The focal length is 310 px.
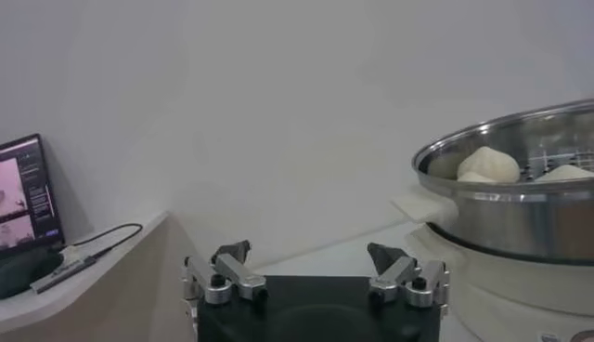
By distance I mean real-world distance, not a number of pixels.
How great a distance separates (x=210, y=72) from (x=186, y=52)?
0.06 meters

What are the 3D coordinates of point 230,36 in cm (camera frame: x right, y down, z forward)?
(-14.4, -28.6, 64.3)

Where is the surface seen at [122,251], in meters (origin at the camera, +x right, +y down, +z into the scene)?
(-0.294, 0.132, 0.507)

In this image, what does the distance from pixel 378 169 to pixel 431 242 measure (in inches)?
13.02

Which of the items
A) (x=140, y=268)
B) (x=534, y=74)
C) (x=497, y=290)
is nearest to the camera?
(x=497, y=290)

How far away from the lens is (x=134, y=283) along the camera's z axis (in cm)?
74.8

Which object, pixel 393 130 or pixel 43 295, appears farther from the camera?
pixel 393 130

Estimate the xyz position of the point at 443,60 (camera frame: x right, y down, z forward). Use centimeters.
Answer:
(30.6, -23.5, 64.2)

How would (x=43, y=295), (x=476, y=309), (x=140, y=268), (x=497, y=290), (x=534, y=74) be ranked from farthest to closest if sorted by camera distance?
(x=140, y=268)
(x=534, y=74)
(x=43, y=295)
(x=476, y=309)
(x=497, y=290)

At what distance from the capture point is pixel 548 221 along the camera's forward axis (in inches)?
9.75

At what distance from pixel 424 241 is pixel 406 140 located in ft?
1.12

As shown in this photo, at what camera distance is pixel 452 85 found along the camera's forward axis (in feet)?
2.14

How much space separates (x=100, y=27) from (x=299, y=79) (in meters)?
0.44

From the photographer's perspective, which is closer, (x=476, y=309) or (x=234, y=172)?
(x=476, y=309)

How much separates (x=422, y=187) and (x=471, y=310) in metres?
0.16

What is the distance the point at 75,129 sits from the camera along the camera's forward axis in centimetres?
67.8

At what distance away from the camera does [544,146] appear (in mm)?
446

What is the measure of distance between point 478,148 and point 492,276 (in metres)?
0.23

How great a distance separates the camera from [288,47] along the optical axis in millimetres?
646

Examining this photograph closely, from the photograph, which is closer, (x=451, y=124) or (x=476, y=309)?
(x=476, y=309)

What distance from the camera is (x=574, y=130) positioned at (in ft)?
1.39

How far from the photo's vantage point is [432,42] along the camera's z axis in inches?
25.05

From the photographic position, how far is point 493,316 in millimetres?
334
